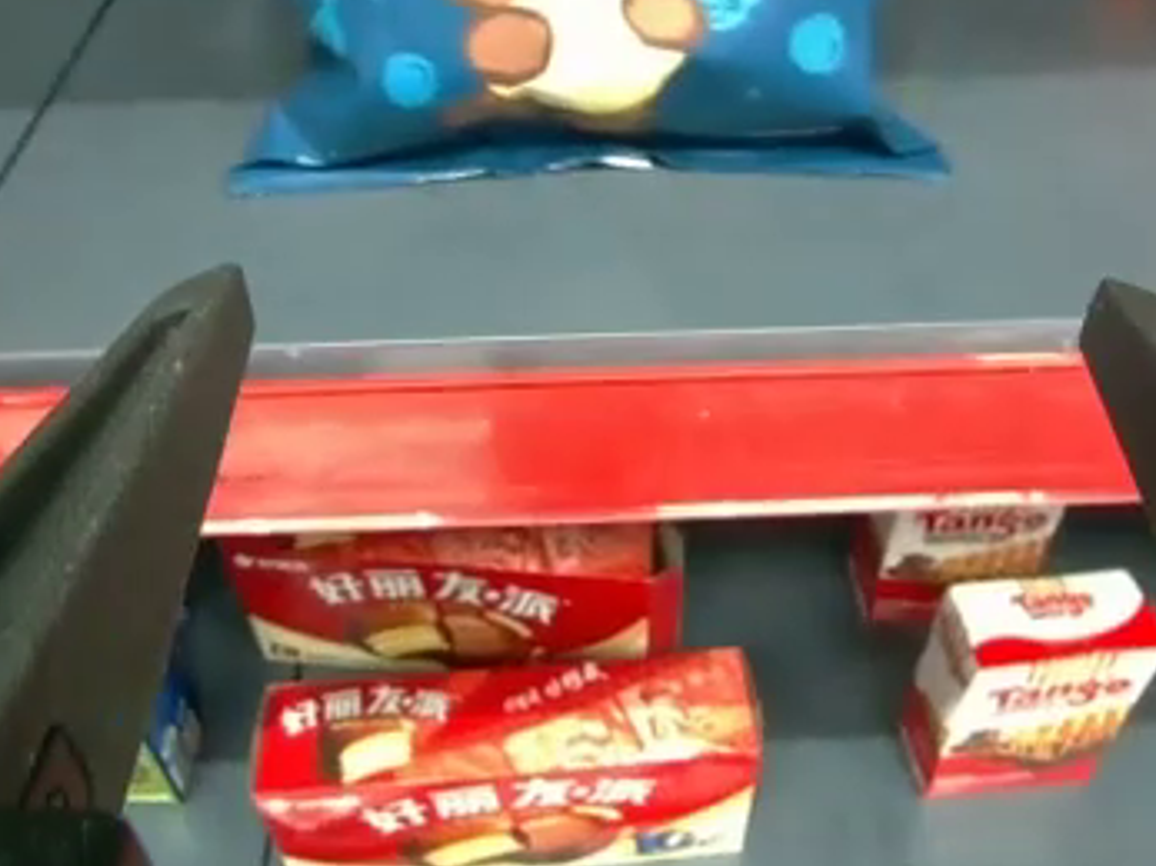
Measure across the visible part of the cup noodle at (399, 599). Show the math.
Real span ≈ 24.8 cm
Edges: (243, 605), (679, 591)
Span in the image = √((679 - 243)² + (605 - 591)²) = 436 px
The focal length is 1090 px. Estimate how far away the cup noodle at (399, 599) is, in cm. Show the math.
Depth = focal length × real span / span in the image = 1090 × 24.8 / 436 = 62.0 cm
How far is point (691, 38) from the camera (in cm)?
30.2
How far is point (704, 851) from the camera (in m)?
0.575
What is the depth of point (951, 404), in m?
0.273
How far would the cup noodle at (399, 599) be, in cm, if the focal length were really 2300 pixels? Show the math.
Depth = focal length × real span / span in the image = 2300 × 24.8 / 436 = 130.8 cm
